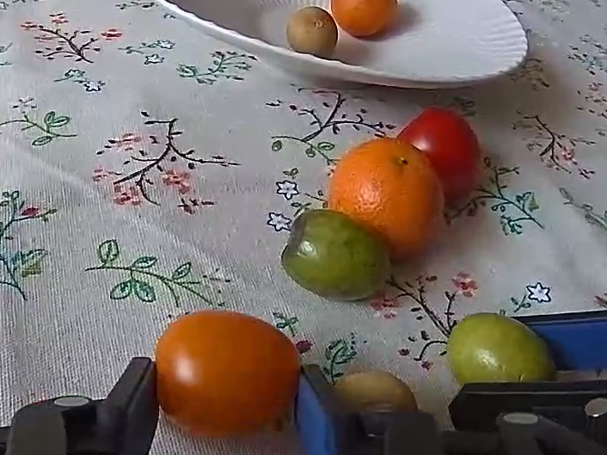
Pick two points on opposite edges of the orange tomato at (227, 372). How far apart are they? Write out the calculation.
Physical span ≈ 2.9 cm
Edge pixels: (227, 310), (227, 437)
Span in the image = 437 − 310 = 127 px
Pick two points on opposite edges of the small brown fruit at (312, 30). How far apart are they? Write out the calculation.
Physical span ≈ 2.6 cm
Edge pixels: (286, 24), (338, 37)
Span in the image = √((338 − 286)² + (37 − 24)²) = 54 px
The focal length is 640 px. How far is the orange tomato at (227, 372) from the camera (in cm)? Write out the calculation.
Distance from the camera = focal length × physical span / span in the image = 640 × 2.9 / 127 = 14.6 cm
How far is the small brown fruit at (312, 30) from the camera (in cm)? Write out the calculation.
Distance from the camera = focal length × physical span / span in the image = 640 × 2.6 / 54 = 30.8 cm
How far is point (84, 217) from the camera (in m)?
0.217
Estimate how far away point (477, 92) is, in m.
0.322
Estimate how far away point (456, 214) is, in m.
0.247
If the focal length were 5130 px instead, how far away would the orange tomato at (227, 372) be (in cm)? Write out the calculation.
Distance from the camera = focal length × physical span / span in the image = 5130 × 2.9 / 127 = 117.1 cm
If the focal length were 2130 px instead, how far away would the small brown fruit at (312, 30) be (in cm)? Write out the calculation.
Distance from the camera = focal length × physical span / span in the image = 2130 × 2.6 / 54 = 102.6 cm
